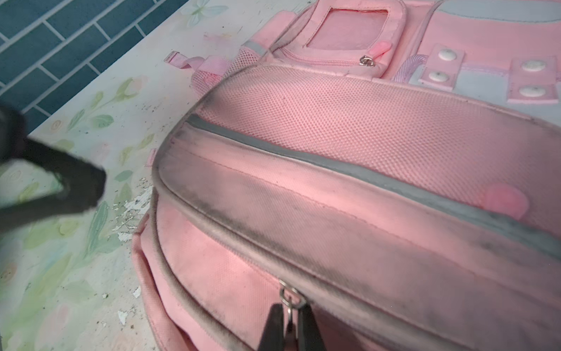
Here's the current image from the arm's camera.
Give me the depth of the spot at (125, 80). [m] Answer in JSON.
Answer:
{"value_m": 0.44}
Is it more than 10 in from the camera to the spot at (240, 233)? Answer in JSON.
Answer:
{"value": false}
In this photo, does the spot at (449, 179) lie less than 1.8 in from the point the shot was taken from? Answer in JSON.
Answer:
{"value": false}
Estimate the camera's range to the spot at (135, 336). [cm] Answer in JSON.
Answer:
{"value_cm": 23}
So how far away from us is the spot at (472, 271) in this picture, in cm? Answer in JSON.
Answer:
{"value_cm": 8}
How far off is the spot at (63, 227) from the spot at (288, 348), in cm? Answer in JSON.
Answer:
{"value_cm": 37}
